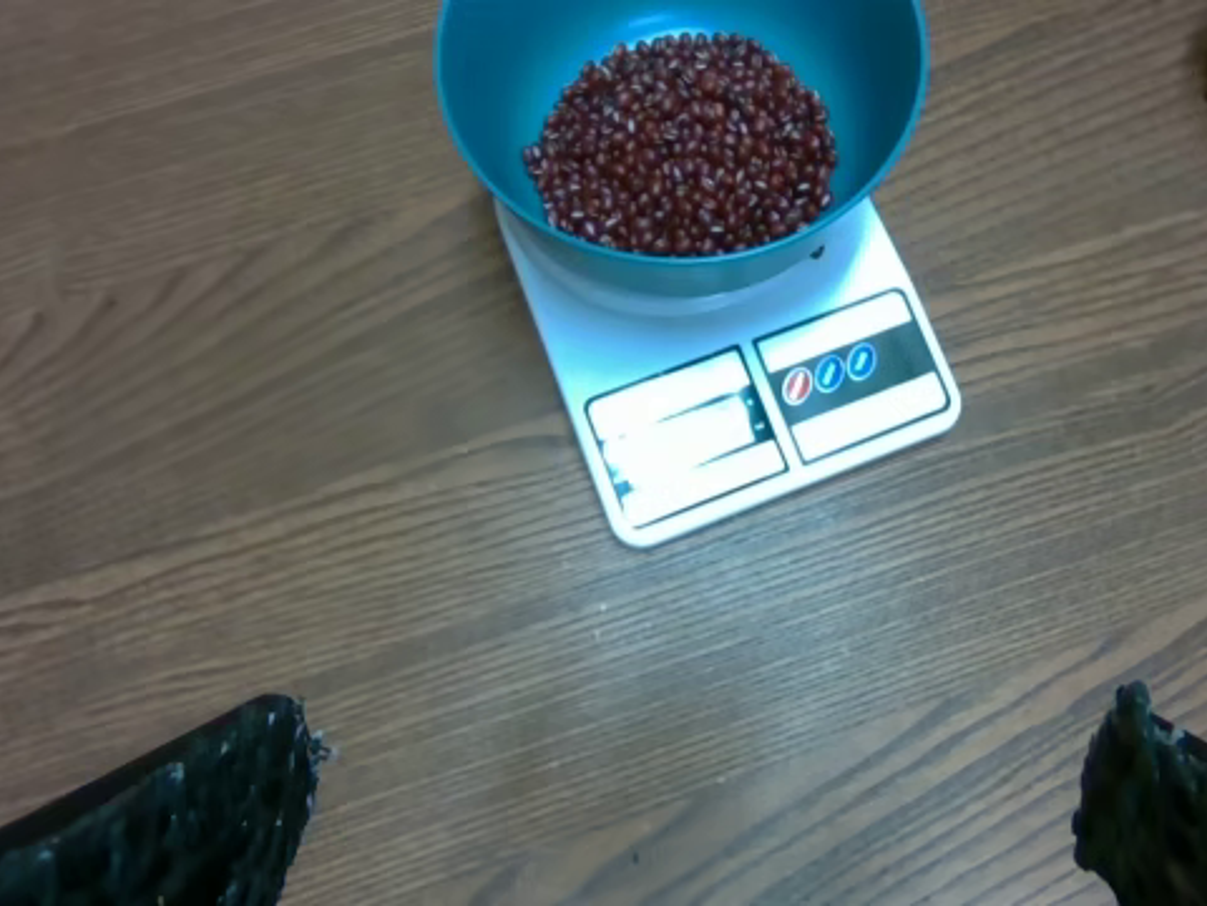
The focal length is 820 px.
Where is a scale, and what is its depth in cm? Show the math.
Position in the image: (745, 391)
Edges: (556, 382), (896, 257)
Span in pixels = √((896 − 556)² + (382 − 257)²) = 362 px
Physical span ≈ 15.1 cm
Distance from the camera = focal length × physical span ÷ span in pixels = 820 × 15.1 ÷ 362 = 34.2 cm
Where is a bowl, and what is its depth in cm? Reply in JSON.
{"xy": [516, 46], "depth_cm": 31.0}
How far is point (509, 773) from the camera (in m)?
0.308
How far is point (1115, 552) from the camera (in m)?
0.336
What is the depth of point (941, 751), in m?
0.314
